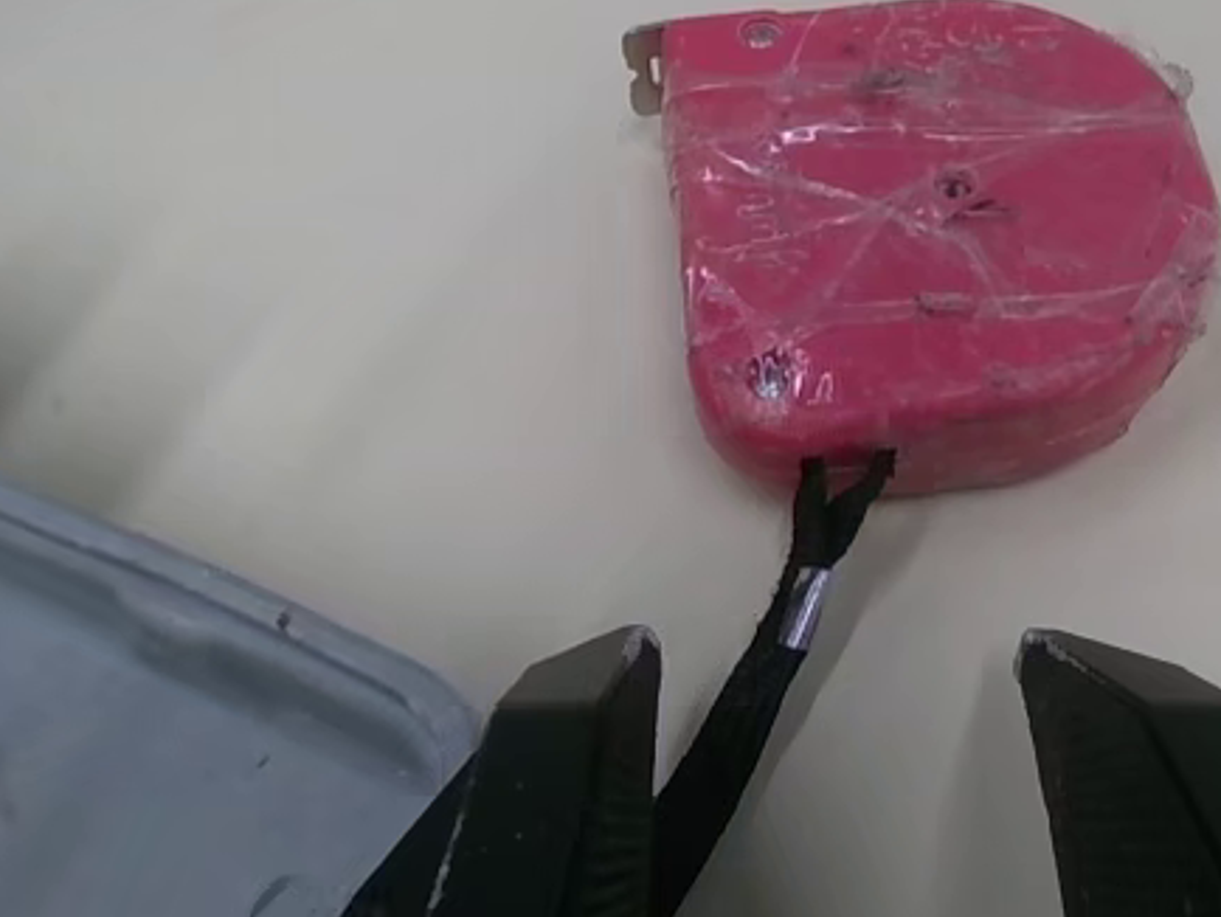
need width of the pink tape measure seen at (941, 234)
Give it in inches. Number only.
2.2
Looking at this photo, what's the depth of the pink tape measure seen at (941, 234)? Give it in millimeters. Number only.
113
